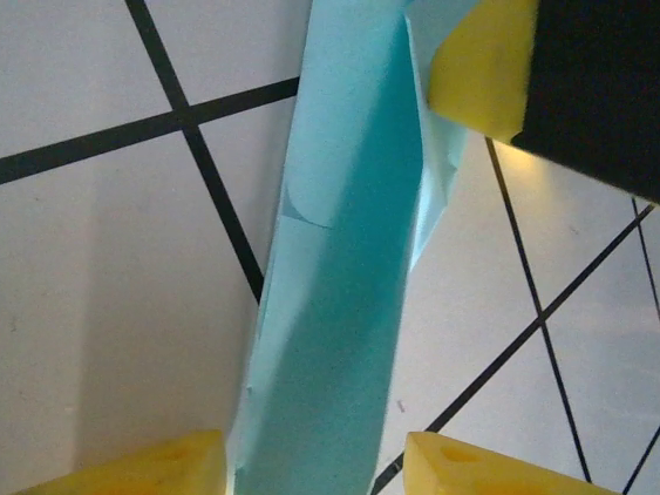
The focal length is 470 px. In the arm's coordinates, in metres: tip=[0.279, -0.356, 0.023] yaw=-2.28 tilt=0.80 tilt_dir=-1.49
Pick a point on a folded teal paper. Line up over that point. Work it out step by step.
Folded teal paper: pixel (332, 353)
Spot straight below the gripper: (285, 442)
Error right in the picture ≈ 0.011 m
Error up in the picture ≈ 0.019 m
Picture right, in the arm's axes = (cos(yaw), sin(yaw)) = (cos(-2.28), sin(-2.28)) = (-0.651, -0.759)
Picture up, in the arm's axes = (-sin(yaw), cos(yaw)) = (0.759, -0.651)
Move = error right * picture right + error up * picture up = 0.011 * (-0.651, -0.759) + 0.019 * (0.759, -0.651) = (0.007, -0.021) m
Goal = tip + move = (0.279, -0.356) + (0.007, -0.021) = (0.286, -0.377) m
Length of the move = sqrt(0.007^2 + (-0.021)^2) = 0.022 m
Lined up before moving (within 0.02 m)? 0.022 >= 0.02, so no
